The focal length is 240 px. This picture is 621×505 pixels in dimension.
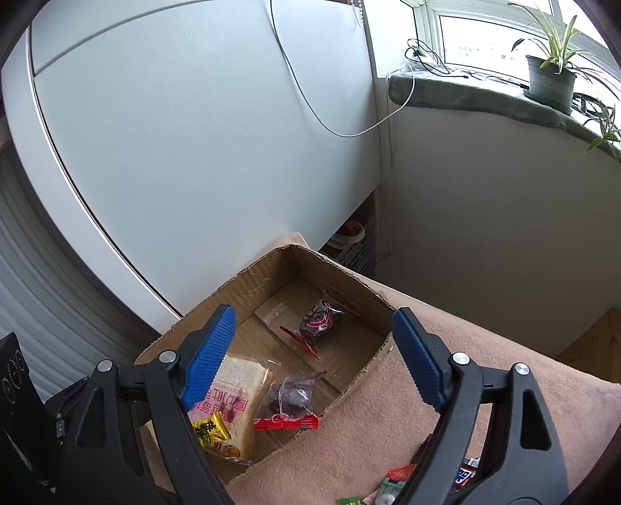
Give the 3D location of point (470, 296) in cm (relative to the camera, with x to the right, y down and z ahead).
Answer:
(56.3, 18.0, 70.0)

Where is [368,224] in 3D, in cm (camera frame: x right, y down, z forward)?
(18.9, -7.0, 78.2)

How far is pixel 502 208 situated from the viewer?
1.508 ft

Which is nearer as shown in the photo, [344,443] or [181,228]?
[344,443]

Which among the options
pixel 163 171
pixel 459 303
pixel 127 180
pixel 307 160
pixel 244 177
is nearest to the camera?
pixel 127 180

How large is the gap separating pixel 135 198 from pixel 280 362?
0.804 ft

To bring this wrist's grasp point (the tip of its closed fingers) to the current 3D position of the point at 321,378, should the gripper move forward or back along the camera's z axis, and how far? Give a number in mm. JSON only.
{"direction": "forward", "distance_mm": 90}

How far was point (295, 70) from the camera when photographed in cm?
31.2

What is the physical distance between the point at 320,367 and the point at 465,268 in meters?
0.648

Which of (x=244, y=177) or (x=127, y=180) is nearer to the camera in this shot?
(x=127, y=180)

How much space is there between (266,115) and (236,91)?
0.209 ft

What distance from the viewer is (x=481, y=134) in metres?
0.397

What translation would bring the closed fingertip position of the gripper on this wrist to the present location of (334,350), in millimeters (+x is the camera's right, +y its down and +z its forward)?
(23, 76, 111)

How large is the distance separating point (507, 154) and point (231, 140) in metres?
0.560

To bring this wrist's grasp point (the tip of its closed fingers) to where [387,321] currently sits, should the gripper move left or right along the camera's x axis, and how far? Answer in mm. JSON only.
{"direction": "right", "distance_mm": 71}

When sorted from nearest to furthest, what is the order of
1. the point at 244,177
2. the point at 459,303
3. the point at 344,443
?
the point at 344,443, the point at 244,177, the point at 459,303

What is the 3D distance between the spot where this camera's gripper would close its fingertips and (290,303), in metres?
0.171

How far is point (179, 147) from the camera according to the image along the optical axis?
0.231 meters

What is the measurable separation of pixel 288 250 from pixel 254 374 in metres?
0.150

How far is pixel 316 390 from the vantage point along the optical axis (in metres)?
0.211

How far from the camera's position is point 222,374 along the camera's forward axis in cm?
20.0

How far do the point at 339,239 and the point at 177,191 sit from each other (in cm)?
53.9

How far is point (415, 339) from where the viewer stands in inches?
3.31

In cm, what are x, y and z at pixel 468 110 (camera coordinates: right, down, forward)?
(34.5, -29.9, 38.0)

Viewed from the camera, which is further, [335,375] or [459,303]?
[459,303]

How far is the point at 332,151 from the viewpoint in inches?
18.16

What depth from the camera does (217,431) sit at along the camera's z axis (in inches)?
5.76
